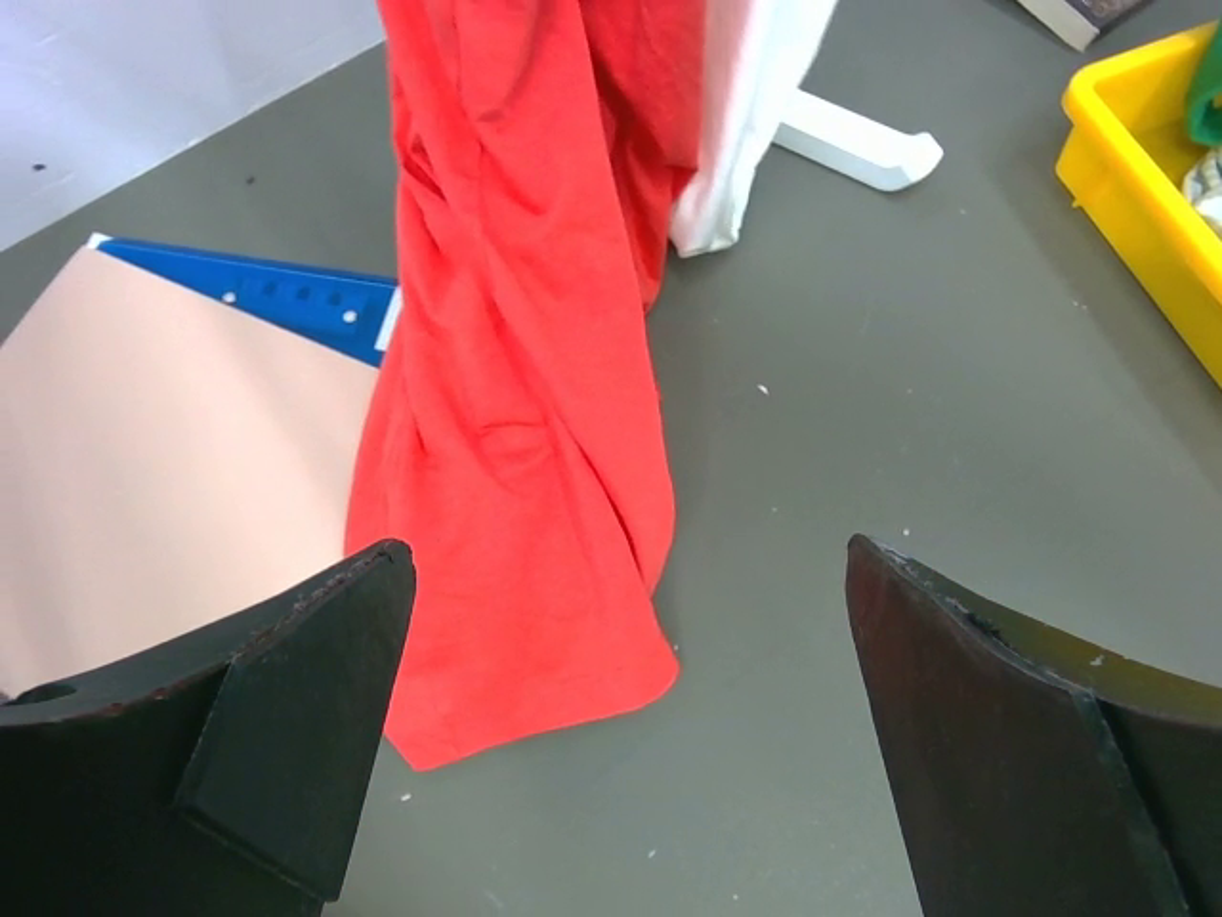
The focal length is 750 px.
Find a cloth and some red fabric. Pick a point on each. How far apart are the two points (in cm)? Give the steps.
Cloth: pixel (760, 42), depth ~ 31.6 cm
Red fabric: pixel (510, 459), depth ~ 32.0 cm
Gap across the image ~ 20.7 cm
Depth gap = 32.0 - 31.6 = 0.4 cm
Straight-line distance = sqrt(gap across the image**2 + depth gap**2) = sqrt(20.7**2 + 0.4**2) = 20.7 cm
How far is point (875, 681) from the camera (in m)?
0.13
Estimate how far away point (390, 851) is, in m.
0.35
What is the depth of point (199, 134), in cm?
53.5
